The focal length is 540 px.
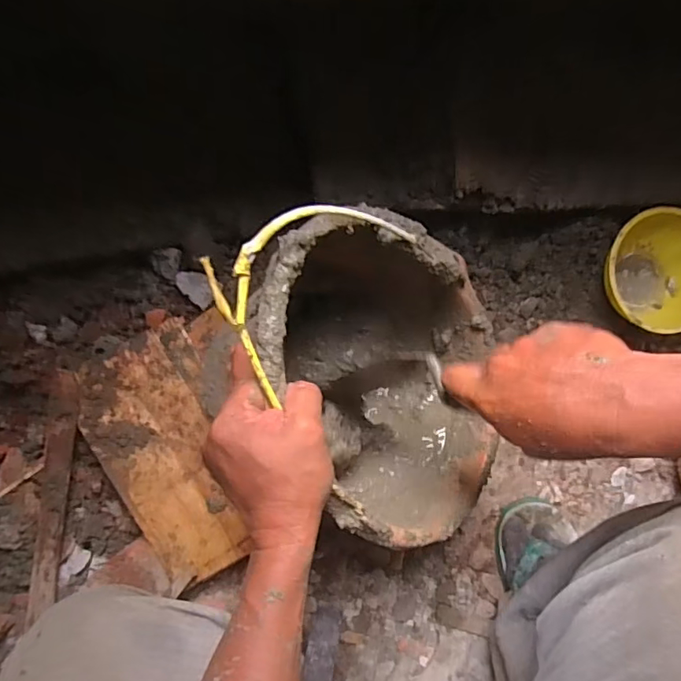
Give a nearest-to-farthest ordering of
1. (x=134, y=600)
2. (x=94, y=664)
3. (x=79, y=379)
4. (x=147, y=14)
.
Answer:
(x=94, y=664) → (x=134, y=600) → (x=147, y=14) → (x=79, y=379)

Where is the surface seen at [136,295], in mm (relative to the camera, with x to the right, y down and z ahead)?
(-225, -44, 620)

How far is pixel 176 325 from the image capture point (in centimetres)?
59.6

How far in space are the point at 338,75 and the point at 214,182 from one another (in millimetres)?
161

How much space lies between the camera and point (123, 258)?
0.614 metres

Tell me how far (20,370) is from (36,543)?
7.34 inches

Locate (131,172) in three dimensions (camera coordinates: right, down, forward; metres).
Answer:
(-0.210, -0.165, 0.583)

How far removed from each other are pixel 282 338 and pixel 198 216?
0.916 ft

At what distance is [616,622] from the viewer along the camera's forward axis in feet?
0.920

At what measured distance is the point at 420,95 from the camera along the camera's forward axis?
0.564 m

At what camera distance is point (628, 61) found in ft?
2.051

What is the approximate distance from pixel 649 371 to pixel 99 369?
523mm

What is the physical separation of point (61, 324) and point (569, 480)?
622 mm

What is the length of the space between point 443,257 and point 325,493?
0.228 metres

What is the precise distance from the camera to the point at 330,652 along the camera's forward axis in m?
0.398

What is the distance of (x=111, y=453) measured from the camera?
0.571 meters

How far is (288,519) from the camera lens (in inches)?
12.69

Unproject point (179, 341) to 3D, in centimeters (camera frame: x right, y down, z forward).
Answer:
(-17.2, 0.6, 59.2)

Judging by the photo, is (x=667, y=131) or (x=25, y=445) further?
(x=667, y=131)

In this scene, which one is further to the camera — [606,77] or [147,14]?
[606,77]

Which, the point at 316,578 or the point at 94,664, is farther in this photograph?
the point at 316,578

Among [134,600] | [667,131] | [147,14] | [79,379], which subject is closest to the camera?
[134,600]

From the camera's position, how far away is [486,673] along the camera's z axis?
1.927 ft
